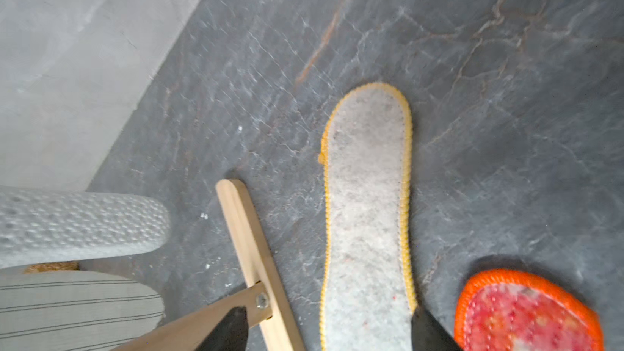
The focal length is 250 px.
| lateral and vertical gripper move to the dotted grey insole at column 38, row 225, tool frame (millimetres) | 222 left; 30 down |
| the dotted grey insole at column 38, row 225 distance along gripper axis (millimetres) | 91 |
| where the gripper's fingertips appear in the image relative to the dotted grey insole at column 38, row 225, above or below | below |
